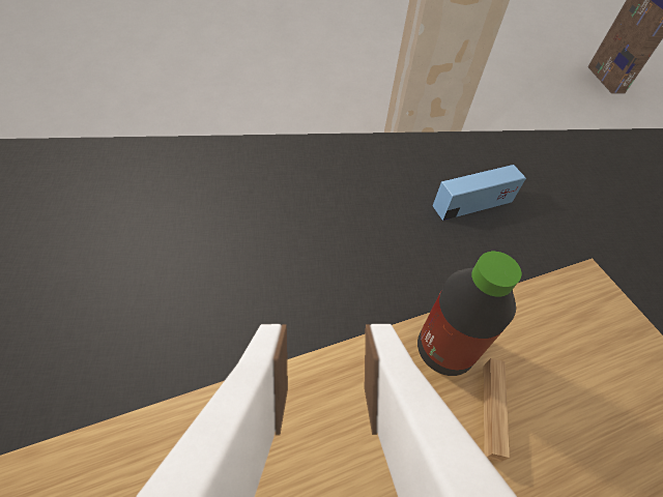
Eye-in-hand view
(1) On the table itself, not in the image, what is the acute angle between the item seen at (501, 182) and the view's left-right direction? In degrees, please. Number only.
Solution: 21
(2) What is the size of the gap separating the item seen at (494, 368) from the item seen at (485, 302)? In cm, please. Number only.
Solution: 0.8
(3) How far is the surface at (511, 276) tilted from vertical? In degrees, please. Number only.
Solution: 90
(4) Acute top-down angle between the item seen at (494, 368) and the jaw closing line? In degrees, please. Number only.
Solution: 77
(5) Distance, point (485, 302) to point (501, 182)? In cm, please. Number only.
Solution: 23.2
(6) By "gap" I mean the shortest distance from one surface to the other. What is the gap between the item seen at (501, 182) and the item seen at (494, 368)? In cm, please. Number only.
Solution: 17.8
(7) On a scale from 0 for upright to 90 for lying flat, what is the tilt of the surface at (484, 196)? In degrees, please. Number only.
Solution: 0
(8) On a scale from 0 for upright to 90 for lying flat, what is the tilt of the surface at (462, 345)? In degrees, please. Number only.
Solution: 0
